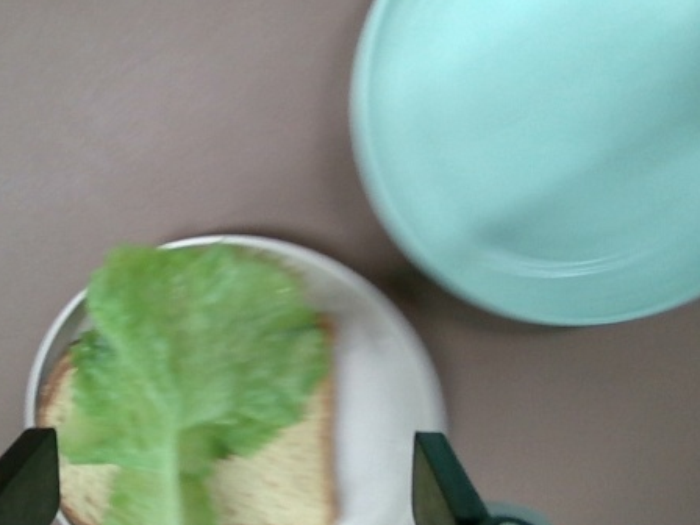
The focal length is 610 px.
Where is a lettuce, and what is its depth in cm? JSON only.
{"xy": [203, 357], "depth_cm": 26.4}
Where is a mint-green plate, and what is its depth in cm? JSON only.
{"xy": [564, 102], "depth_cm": 27.1}
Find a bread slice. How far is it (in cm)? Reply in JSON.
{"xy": [280, 489], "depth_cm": 29.7}
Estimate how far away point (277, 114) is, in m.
0.28
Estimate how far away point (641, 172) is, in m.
0.27
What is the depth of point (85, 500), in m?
0.29
